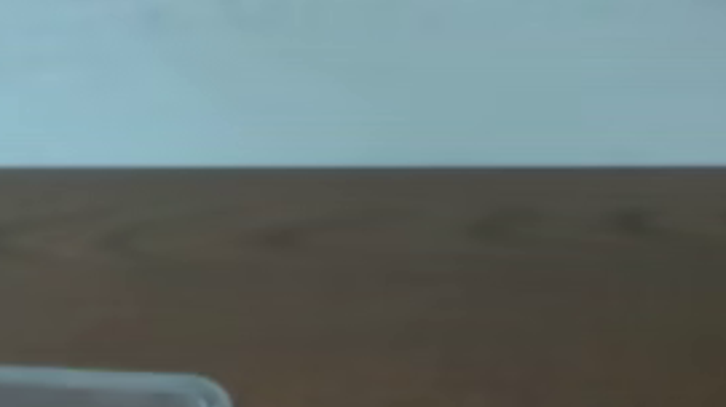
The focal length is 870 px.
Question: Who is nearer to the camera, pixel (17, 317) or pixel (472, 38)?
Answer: Pixel (17, 317).

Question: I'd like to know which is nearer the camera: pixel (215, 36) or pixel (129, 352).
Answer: Pixel (129, 352).

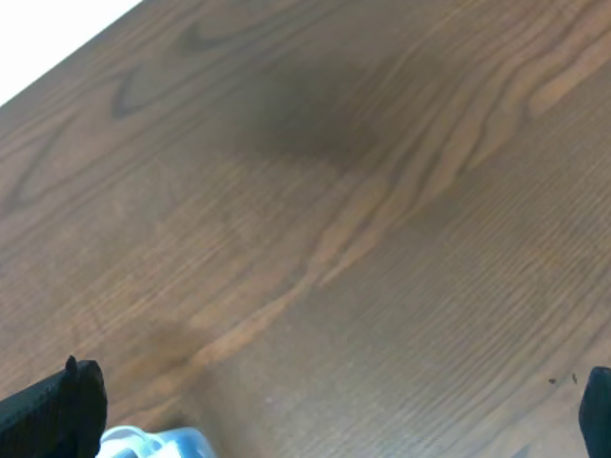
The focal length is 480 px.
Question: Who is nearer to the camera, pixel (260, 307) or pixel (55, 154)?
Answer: Pixel (260, 307).

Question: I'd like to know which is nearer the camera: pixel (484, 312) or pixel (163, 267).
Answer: Pixel (484, 312).

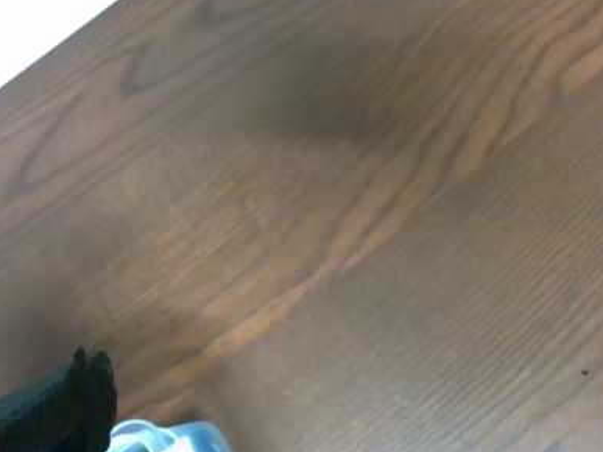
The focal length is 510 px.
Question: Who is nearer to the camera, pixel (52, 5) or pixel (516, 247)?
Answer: Pixel (516, 247).

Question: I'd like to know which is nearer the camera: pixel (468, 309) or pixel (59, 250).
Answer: Pixel (468, 309).

